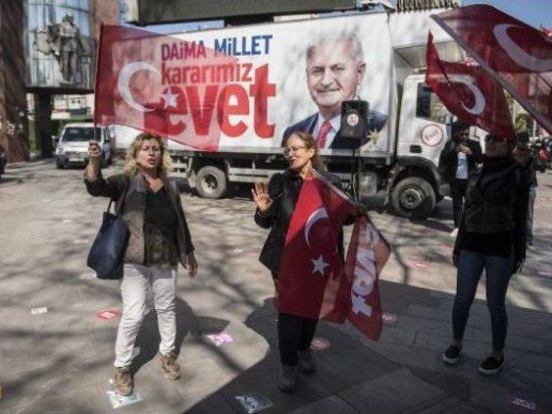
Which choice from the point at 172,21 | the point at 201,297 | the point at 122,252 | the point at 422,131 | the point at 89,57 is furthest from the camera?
the point at 89,57

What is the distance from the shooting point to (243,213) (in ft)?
35.3

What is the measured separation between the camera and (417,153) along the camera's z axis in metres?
10.1

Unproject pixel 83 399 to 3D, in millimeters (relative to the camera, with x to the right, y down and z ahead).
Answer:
(-1298, 1302, 3321)

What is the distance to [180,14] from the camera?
16.7m

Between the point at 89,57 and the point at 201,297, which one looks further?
the point at 89,57

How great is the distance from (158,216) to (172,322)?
31.1 inches

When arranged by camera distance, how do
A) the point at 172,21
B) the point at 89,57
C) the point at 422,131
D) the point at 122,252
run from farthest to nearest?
1. the point at 89,57
2. the point at 172,21
3. the point at 422,131
4. the point at 122,252

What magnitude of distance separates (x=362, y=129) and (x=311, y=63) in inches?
81.1

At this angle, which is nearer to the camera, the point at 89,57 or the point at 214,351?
the point at 214,351

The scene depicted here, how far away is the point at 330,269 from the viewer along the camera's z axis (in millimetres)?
3225

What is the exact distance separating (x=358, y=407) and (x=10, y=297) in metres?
3.98

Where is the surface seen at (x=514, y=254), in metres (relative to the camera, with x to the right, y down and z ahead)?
(1.77, 0.35, 3.60)

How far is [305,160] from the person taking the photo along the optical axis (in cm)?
334

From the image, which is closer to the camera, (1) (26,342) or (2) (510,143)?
(2) (510,143)

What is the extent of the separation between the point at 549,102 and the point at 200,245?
5.62 meters

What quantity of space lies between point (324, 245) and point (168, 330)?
51.4 inches

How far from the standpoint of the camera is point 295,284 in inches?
127

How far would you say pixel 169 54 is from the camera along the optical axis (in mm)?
3769

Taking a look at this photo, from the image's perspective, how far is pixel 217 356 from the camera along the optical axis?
13.0 feet

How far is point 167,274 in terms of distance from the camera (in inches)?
134

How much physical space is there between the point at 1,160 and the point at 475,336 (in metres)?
15.8

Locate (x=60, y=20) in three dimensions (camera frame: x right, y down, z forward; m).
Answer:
(-11.69, -10.13, 26.66)
